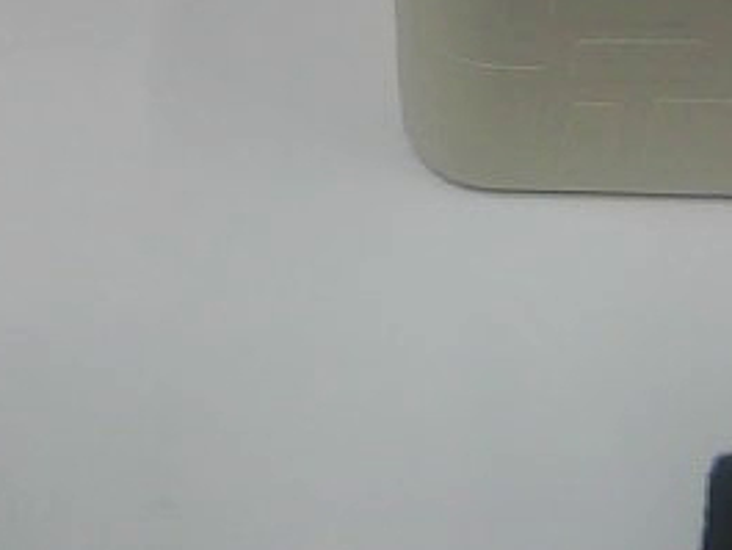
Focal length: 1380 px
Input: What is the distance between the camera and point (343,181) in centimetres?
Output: 46.8 cm
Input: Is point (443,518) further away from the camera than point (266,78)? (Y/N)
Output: N
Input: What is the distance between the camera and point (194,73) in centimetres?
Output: 49.7 cm
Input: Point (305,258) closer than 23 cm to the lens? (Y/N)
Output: N
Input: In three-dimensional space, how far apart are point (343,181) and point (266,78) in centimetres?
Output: 5.5 cm
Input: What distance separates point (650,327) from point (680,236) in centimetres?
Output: 3.8 cm
